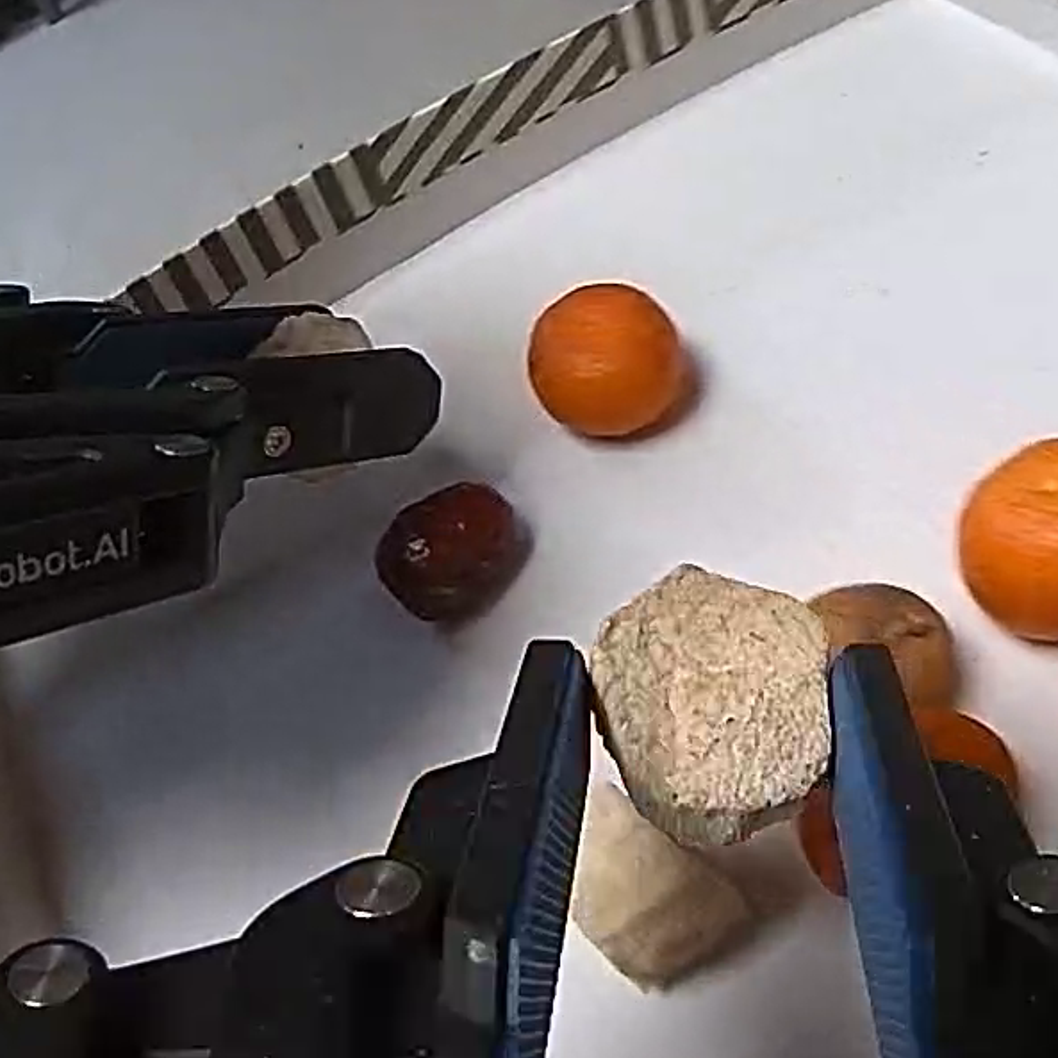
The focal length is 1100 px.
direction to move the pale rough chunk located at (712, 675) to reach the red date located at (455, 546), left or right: left
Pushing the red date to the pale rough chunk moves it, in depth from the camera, closer
